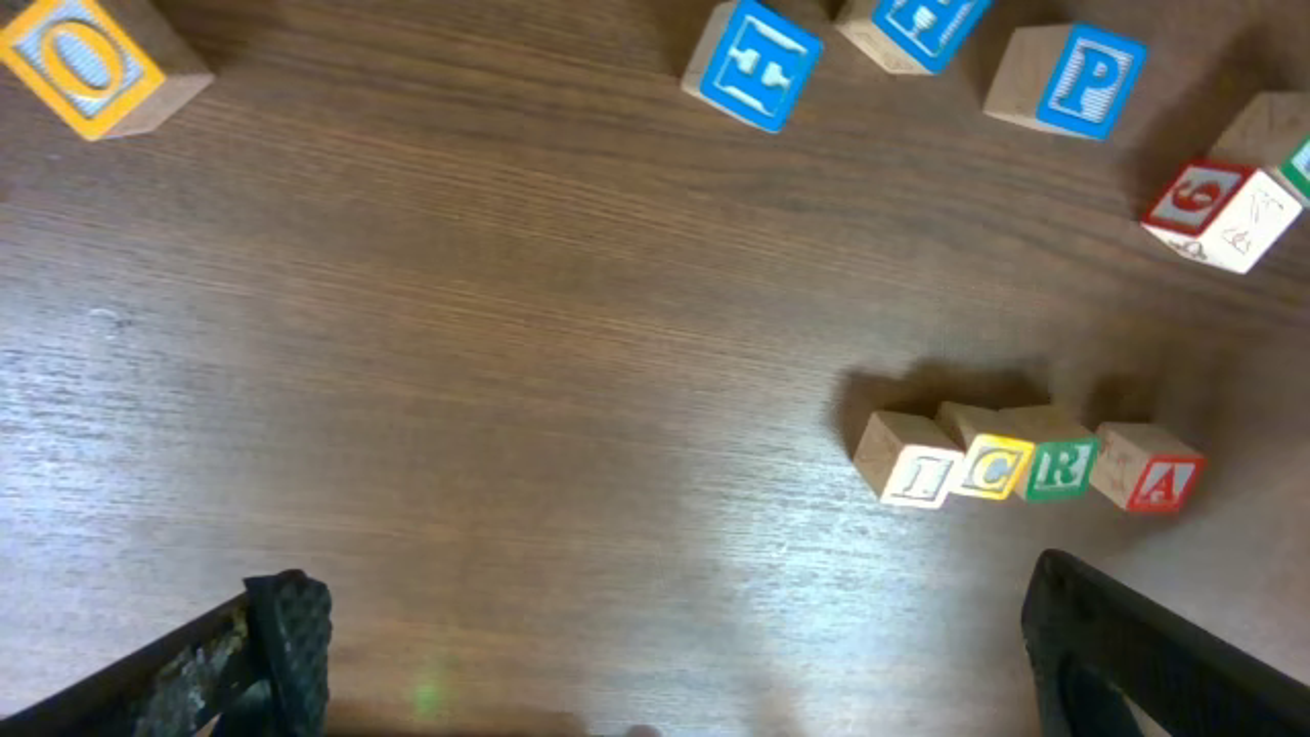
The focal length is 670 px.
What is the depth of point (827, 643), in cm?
35.9
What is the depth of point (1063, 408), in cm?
31.3
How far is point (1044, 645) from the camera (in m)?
0.083
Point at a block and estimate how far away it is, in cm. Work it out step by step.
Location: (1071, 64)
Edge pixels: (1003, 57), (1127, 102)
Apparent span = sqrt((1127 - 1003)^2 + (102 - 57)^2) = 132 px
Physical span ≈ 4.3 cm
Distance = focal length * physical span / apparent span = 670 * 4.3 / 132 = 21.8 cm
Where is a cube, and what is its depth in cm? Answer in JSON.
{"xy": [1220, 215], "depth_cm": 24.7}
